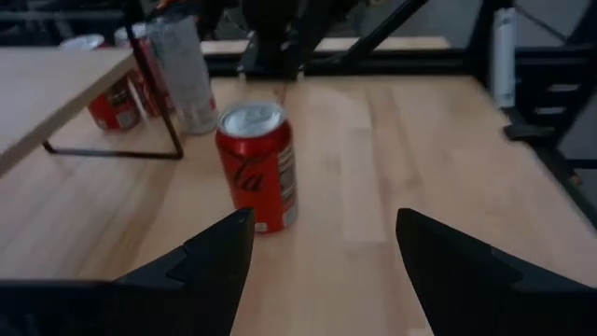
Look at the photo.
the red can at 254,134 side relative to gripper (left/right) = Left
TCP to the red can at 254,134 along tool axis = 126 mm
